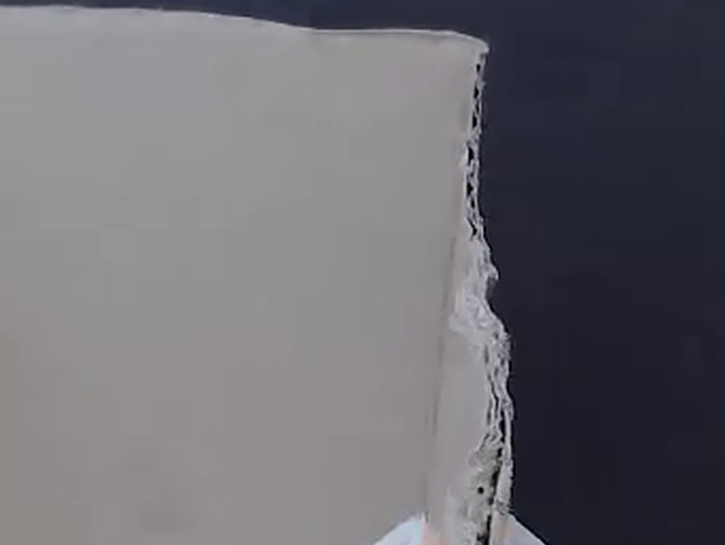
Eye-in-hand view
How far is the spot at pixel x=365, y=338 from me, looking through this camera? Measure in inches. 7 in
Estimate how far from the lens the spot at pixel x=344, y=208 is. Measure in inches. 7 in
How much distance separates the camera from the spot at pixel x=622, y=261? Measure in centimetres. 30 cm
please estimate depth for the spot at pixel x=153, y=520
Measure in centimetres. 20 cm
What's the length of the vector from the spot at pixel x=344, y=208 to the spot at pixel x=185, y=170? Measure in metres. 0.03 m
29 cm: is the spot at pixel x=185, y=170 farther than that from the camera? no
